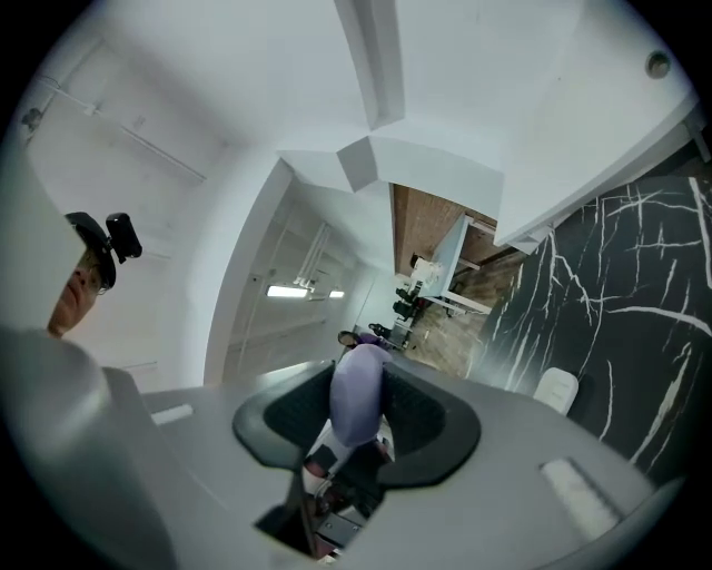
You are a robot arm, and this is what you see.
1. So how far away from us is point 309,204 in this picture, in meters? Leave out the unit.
2.420
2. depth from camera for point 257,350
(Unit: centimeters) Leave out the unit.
320.3
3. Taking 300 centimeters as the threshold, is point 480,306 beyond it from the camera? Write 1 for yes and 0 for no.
0
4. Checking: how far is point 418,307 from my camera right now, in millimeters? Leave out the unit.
4979
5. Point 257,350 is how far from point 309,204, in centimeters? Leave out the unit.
322.5
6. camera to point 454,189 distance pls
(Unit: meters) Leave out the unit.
0.871
